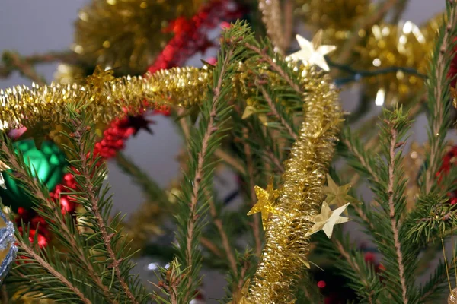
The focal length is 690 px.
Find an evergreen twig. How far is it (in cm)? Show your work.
Position in the image: (252, 197)
Edge pixels: (244, 129), (260, 255)
Span in the image = sqrt((260 - 244)^2 + (255 - 129)^2) = 127 px
Physical span ≈ 9.2 cm
Depth = focal length * physical span / span in the image = 690 * 9.2 / 127 = 50.0 cm
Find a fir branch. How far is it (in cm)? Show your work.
Position in the image: (203, 157)
Edge pixels: (178, 301), (233, 25)
Span in the image = sqrt((233 - 178)^2 + (301 - 25)^2) = 281 px
Physical span ≈ 16.2 cm
Depth = focal length * physical span / span in the image = 690 * 16.2 / 281 = 39.8 cm
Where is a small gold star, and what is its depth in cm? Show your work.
Position in the image: (265, 202)
Edge pixels: (263, 229), (271, 181)
Span in the image = sqrt((271 - 263)^2 + (229 - 181)^2) = 49 px
Physical span ≈ 2.8 cm
Depth = focal length * physical span / span in the image = 690 * 2.8 / 49 = 39.4 cm
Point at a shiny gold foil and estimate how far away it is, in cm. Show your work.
Position in the image: (299, 193)
Edge pixels: (270, 302), (327, 77)
Span in the image = sqrt((327 - 270)^2 + (302 - 77)^2) = 232 px
Physical span ≈ 13.4 cm
Depth = focal length * physical span / span in the image = 690 * 13.4 / 232 = 39.9 cm
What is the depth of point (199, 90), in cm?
43.1
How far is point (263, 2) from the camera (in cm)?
53.6
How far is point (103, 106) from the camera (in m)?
0.415
